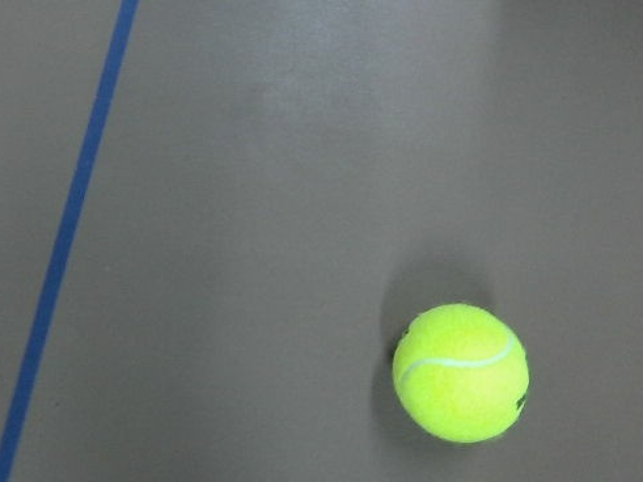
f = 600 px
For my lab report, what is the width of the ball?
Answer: 3 in.
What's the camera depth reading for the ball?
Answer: 12 in.
